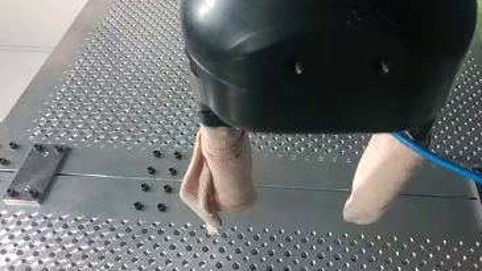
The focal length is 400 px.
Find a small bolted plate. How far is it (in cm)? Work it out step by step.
Location: (27, 191)
Edge pixels: (19, 203), (54, 146)
Size in the image = sqrt((54 - 19)^2 + (203 - 146)^2) = 67 px
Real size: about 9.7 cm
Distance = focal length * real size / size in the image = 400 * 9.7 / 67 = 57.9 cm
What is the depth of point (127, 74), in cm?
69.3
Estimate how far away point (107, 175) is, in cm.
55.7
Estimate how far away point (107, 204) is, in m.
0.53
